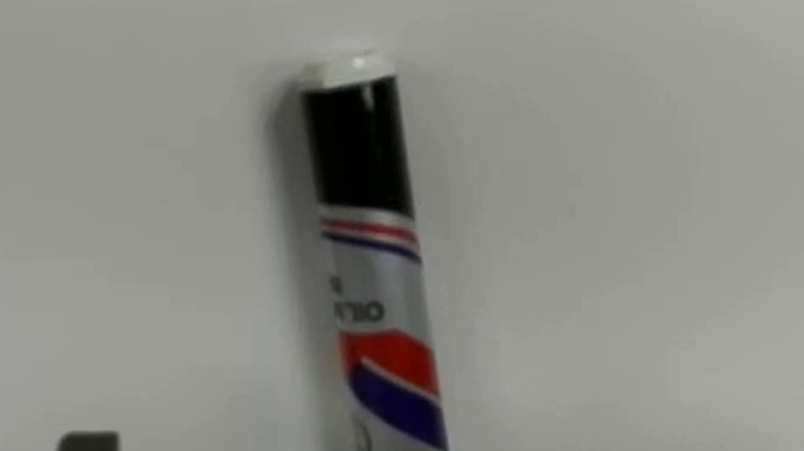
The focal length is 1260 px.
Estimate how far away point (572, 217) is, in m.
0.214
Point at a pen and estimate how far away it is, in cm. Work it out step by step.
Location: (388, 395)
Edge pixels: (349, 397), (437, 384)
Span in pixels = √((437 − 349)² + (397 − 384)²) = 89 px
True span ≈ 1.5 cm
Distance = focal length × true span / span in pixels = 1260 × 1.5 / 89 = 21.2 cm
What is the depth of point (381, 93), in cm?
19.8
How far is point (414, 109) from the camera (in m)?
0.211
